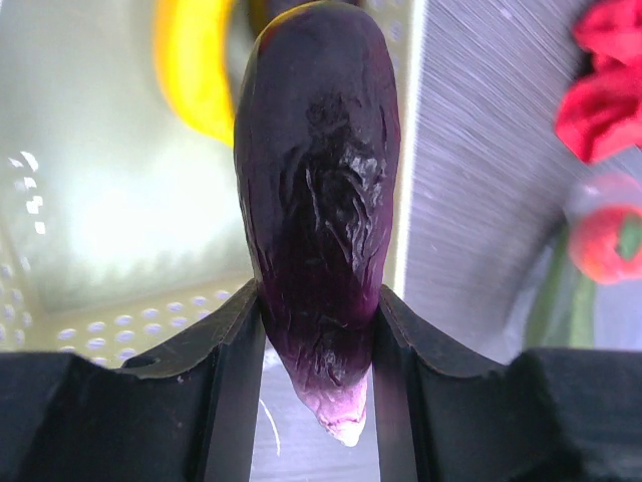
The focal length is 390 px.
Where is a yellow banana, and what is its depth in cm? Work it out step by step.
Pixel: (191, 29)
Opposite edges: (156, 72), (225, 72)
Size in the image = 225 − 156 = 69 px
Actual size ≈ 3.3 cm
Distance from the camera = focal length × actual size / size in the image = 390 × 3.3 / 69 = 18.7 cm
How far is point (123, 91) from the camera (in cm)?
20.6
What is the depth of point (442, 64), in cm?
28.7
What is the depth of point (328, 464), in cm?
41.9
